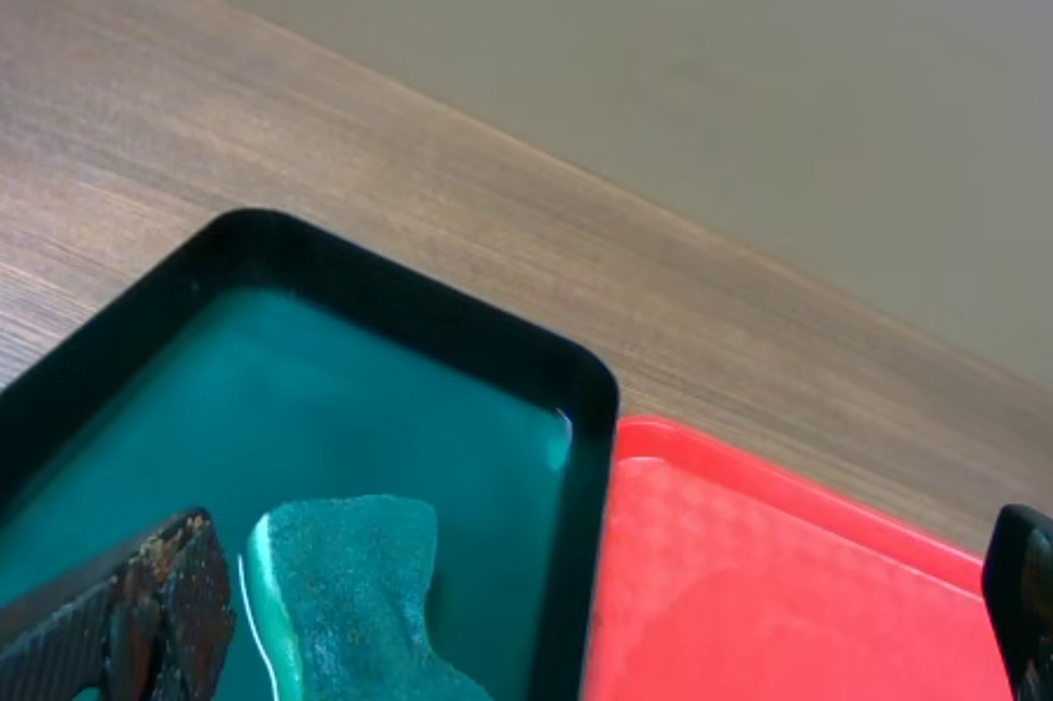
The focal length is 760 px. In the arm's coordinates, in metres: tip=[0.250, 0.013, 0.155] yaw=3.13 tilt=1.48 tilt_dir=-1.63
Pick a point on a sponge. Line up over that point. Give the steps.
Sponge: pixel (338, 549)
Spot straight below the gripper: below the image
Offset right in the image ~ -0.024 m
Offset up in the image ~ 0.089 m
Image right, in the arm's axes = (cos(yaw), sin(yaw)) = (cos(3.13), sin(3.13)) = (-1.000, 0.012)
Image up, in the arm's axes = (-sin(yaw), cos(yaw)) = (-0.012, -1.000)
Move = offset right * image right + offset up * image up = -0.024 * (-1.000, 0.012) + 0.089 * (-0.012, -1.000) = (0.023, -0.089) m
New position = tip + move = (0.250, 0.013) + (0.023, -0.089) = (0.273, -0.076) m
Length of the move = sqrt(0.023**2 + (-0.089)**2) = 0.092 m
Already lined up (within 0.02 m)? 0.092 >= 0.02, so no
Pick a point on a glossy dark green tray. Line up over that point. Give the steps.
Glossy dark green tray: pixel (287, 373)
Spot straight below the gripper: below the image
Offset right in the image ~ -0.067 m
Offset up in the image ~ 0.181 m
Image right, in the arm's axes = (cos(yaw), sin(yaw)) = (cos(3.13), sin(3.13)) = (-1.000, 0.012)
Image up, in the arm's axes = (-sin(yaw), cos(yaw)) = (-0.012, -1.000)
Move = offset right * image right + offset up * image up = -0.067 * (-1.000, 0.012) + 0.181 * (-0.012, -1.000) = (0.065, -0.182) m
New position = tip + move = (0.250, 0.013) + (0.065, -0.182) = (0.315, -0.169) m
Length of the move = sqrt(0.065**2 + (-0.182)**2) = 0.193 m
Already lined up (within 0.02 m)? 0.193 >= 0.02, so no
